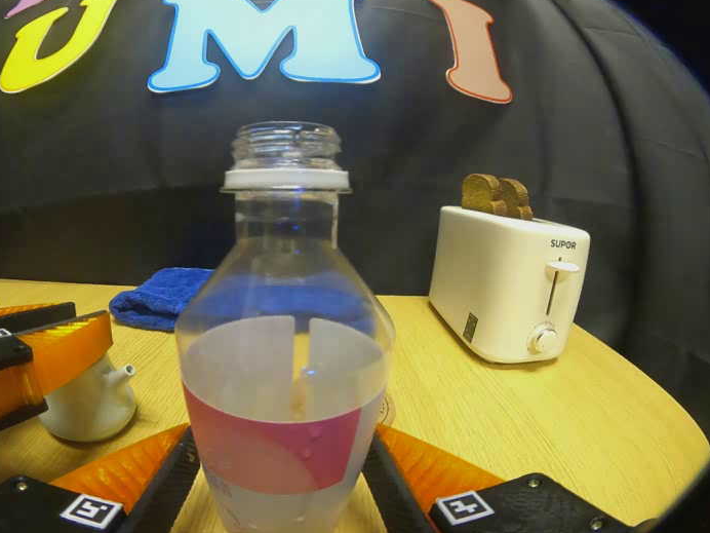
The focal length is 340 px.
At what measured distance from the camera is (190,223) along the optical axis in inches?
17.25

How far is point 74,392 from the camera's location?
0.127 m

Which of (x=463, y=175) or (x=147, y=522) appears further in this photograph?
(x=463, y=175)

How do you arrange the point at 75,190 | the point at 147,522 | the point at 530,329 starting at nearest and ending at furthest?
1. the point at 147,522
2. the point at 530,329
3. the point at 75,190

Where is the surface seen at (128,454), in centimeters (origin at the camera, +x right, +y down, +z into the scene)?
(-8.0, 8.1, 8.1)

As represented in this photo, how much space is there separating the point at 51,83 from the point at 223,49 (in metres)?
0.340

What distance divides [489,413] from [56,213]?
68.8cm

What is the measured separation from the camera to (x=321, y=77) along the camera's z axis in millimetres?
411

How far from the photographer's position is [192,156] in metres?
0.407

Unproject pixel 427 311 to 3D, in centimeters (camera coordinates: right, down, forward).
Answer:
(10.9, 7.3, 47.1)

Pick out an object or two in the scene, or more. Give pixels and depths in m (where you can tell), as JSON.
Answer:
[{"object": "uncapped water bottle", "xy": [282, 373]}, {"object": "teapot", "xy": [90, 404], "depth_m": 0.136}]

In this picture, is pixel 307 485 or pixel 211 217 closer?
pixel 307 485

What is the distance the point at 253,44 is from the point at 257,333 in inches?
20.39

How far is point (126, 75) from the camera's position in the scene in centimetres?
34.0

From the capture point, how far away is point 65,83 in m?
0.309

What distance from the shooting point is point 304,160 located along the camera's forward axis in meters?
0.079

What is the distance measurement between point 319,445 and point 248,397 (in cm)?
2.7

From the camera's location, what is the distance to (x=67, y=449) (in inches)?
4.70
